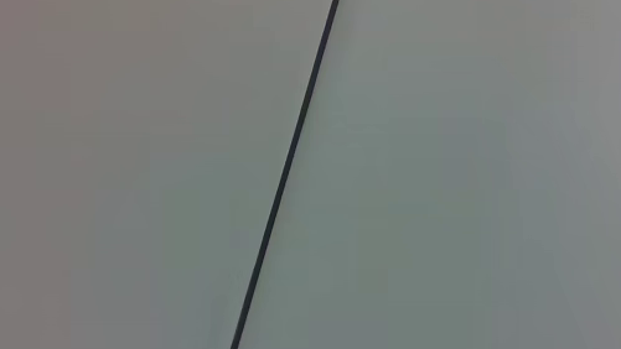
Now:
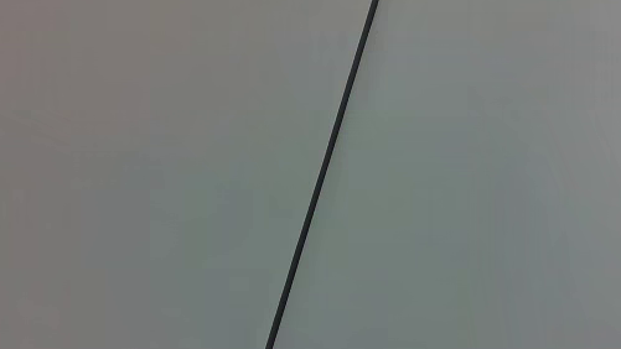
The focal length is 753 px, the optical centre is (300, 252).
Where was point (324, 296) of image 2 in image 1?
[291, 291]
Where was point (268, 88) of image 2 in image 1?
[230, 80]
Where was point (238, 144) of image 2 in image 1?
[200, 137]
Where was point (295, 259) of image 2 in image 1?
[261, 254]
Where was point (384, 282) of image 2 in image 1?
[352, 276]
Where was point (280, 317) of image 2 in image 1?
[246, 313]
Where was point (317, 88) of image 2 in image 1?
[281, 79]
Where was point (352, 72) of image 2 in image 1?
[317, 62]
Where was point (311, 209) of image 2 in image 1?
[277, 203]
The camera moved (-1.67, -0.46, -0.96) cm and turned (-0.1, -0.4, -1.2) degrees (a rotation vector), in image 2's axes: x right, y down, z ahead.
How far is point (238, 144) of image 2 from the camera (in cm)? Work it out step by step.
In image 1: (200, 137)
Lens distortion: small
Corrected for the turn = (200, 137) rotated by (0.1, 0.4, 1.2) degrees = (208, 134)
Disparity in x = 208 - 238 = -30 px
Pixels from centre = 208 - 300 = -92 px
Depth = (focal length * move right - pixels from centre * move ahead) / disparity = (753 * (-1.67) - (-92) * (-0.96)) / (-30) = (-1257.51 - 88.32) / (-30) = -1345.83 / (-30) = 44.9 cm
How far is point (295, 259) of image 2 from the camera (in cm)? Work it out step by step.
In image 1: (261, 254)
Lens distortion: small
Corrected for the turn = (261, 254) rotated by (0.1, 0.4, 1.2) degrees = (266, 252)
Disparity in x = 266 - 295 = -29 px
Pixels from centre = 266 - 300 = -34 px
Depth = (focal length * move right - pixels from centre * move ahead) / disparity = (753 * (-1.67) - (-34) * (-0.96)) / (-29) = (-1257.51 - 32.64) / (-29) = -1290.15 / (-29) = 44.5 cm
